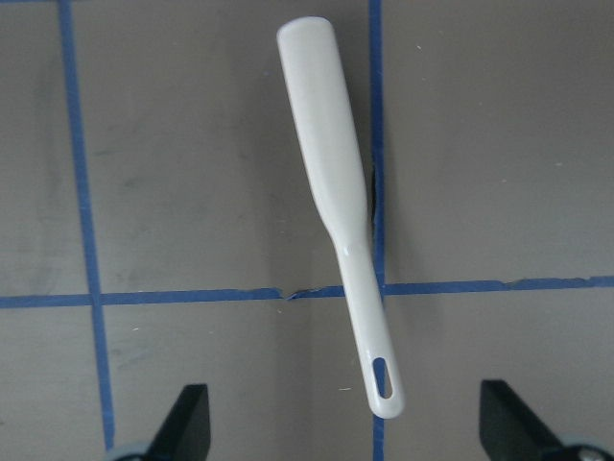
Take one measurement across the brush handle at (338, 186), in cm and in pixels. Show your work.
Actual span: about 27.4 cm
Edges: (301, 18), (389, 416)
Apparent span = sqrt((389 - 301)^2 + (416 - 18)^2) = 408 px
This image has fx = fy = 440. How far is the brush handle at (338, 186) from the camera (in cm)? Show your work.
Distance = focal length * actual span / apparent span = 440 * 27.4 / 408 = 29.5 cm
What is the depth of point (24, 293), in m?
0.367
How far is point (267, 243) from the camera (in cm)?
37.0
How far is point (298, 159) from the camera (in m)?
0.359
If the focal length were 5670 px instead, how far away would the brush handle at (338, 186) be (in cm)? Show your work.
Distance = focal length * actual span / apparent span = 5670 * 27.4 / 408 = 380.8 cm
